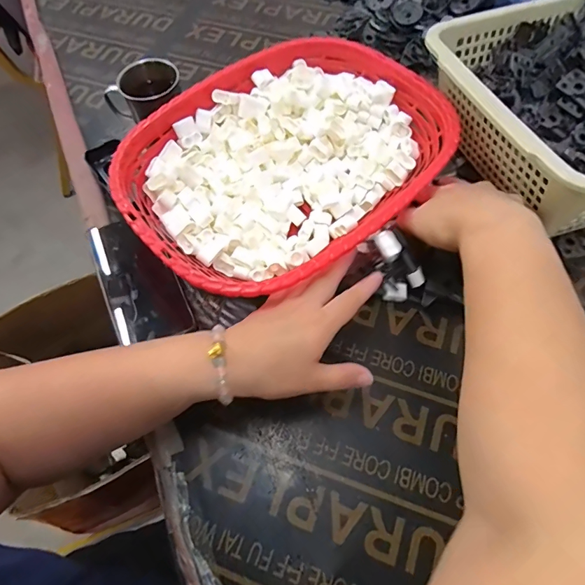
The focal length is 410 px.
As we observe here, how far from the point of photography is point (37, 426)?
1.029 ft

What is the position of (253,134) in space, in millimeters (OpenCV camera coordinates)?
(-47, -191, 496)

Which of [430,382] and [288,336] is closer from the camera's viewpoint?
[288,336]

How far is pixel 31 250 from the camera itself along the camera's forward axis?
1.355 metres

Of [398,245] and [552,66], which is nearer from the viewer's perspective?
[398,245]

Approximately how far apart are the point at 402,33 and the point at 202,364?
602 mm

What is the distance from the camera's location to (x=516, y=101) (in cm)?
47.5

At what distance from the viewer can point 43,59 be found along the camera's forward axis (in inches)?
24.44

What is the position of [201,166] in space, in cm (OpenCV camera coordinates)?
(-10.3, -14.3, 46.3)

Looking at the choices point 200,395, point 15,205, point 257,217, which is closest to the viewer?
point 200,395

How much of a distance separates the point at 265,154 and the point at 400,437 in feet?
1.120

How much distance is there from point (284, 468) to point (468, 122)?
0.421m

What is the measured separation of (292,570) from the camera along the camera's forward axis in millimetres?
329

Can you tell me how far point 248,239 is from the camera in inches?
17.18

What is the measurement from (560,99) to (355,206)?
0.287m

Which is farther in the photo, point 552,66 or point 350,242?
point 552,66

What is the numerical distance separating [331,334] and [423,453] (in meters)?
0.144

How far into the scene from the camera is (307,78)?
1.634 ft

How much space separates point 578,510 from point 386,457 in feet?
0.636

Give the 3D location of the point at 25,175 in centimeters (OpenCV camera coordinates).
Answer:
(-91.9, -40.1, 140.1)

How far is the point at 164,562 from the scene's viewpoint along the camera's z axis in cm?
43.8

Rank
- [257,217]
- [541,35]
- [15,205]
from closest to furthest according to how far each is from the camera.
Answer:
[257,217], [541,35], [15,205]

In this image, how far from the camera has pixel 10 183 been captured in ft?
4.543
